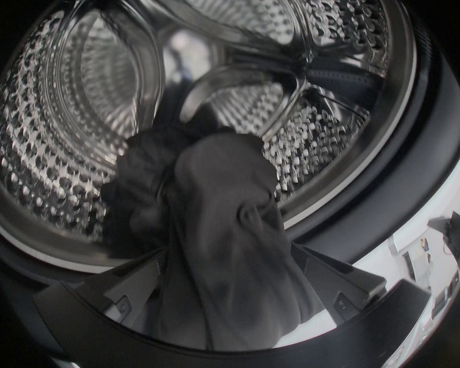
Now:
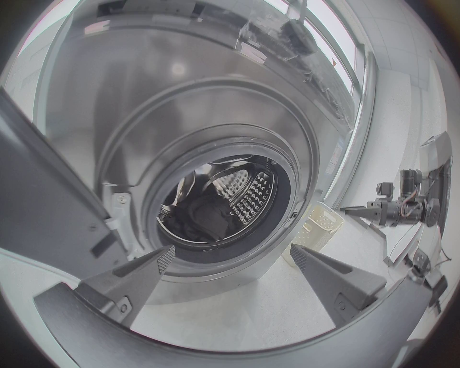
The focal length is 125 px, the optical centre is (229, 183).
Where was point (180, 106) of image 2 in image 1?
out of view
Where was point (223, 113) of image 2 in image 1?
out of view
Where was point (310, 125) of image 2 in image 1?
out of view
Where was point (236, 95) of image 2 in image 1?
out of view
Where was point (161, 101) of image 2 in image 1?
out of view
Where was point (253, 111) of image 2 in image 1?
out of view
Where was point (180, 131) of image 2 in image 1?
out of view
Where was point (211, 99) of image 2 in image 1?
out of view
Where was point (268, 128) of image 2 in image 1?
out of view
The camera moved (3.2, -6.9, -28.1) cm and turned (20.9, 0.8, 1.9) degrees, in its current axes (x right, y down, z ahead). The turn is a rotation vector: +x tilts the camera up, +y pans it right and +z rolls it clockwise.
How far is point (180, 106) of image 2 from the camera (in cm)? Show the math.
Match in image 1: out of view, so can't triangulate
Depth by eye ~ 10.8 cm
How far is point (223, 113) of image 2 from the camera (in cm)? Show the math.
Match in image 1: out of view, so can't triangulate
Depth by eye ~ 13.1 cm
